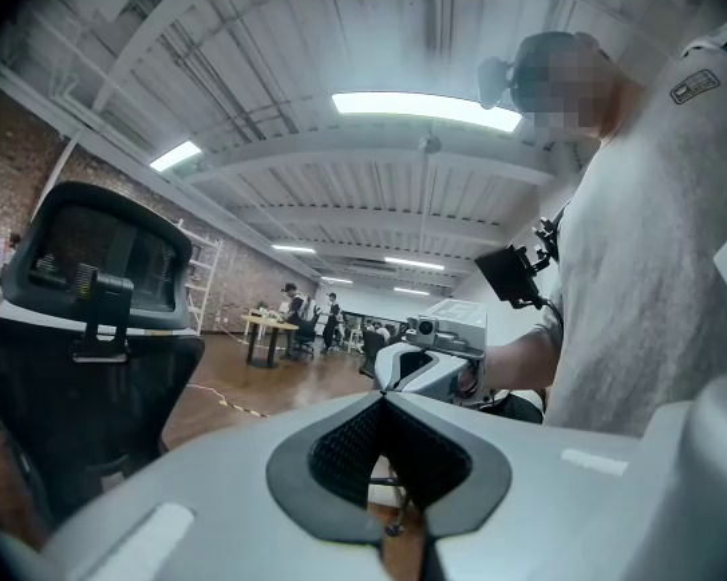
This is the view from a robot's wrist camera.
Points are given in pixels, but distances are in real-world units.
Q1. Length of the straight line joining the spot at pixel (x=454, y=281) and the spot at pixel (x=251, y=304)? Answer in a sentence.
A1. The straight-line distance between the spot at pixel (x=454, y=281) and the spot at pixel (x=251, y=304) is 18.5 feet.

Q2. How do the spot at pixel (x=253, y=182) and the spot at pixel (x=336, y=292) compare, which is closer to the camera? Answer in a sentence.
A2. Weighing the spot at pixel (x=253, y=182) against the spot at pixel (x=336, y=292) for camera distance, the nearer is the spot at pixel (x=253, y=182).

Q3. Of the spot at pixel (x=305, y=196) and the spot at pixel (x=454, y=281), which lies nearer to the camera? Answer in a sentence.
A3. In the depth comparison of the spot at pixel (x=305, y=196) and the spot at pixel (x=454, y=281), the closer one is the spot at pixel (x=305, y=196).

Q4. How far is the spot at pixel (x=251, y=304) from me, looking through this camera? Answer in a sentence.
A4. The spot at pixel (x=251, y=304) lies at roughly 18.1 feet from the camera.

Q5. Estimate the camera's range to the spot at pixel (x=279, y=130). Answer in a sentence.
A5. The distance from the camera to the spot at pixel (x=279, y=130) is 6.6 feet.

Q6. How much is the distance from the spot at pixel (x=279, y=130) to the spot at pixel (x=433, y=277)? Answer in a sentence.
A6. In the real scene, the spot at pixel (x=279, y=130) and the spot at pixel (x=433, y=277) are separated by 14.1 feet, point to point.

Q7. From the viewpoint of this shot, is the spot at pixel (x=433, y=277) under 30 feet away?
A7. yes

